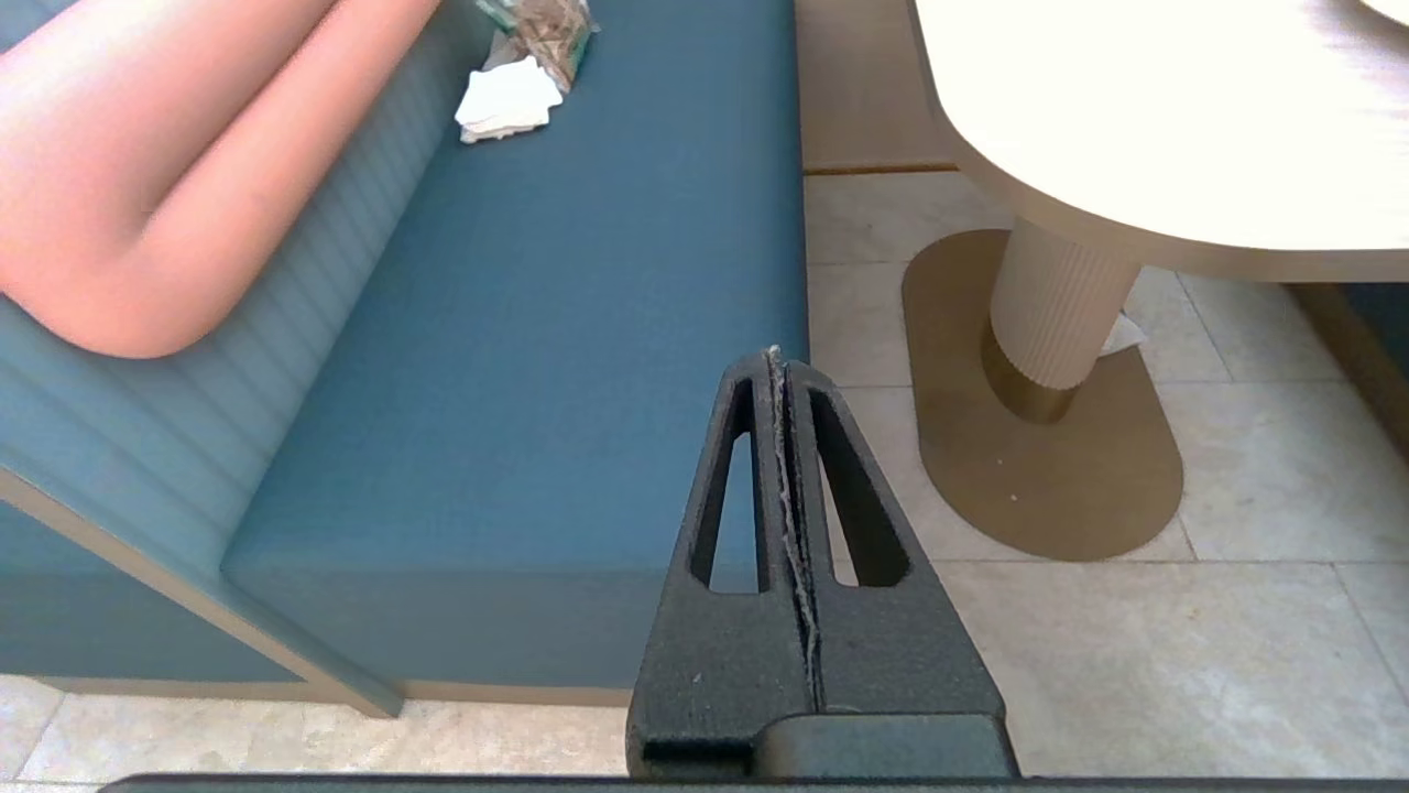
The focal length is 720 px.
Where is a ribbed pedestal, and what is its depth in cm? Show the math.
Pixel: (1062, 308)
Edge pixels: (990, 306), (1100, 349)
Apparent size = sqrt((1100 - 990)**2 + (349 - 306)**2) = 118 px
True size ~ 16.3 cm
Depth = focal length * true size / apparent size = 720 * 16.3 / 118 = 99.5 cm
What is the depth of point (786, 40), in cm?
106.0
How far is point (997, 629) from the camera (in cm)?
91.1
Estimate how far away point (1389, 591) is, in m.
0.90
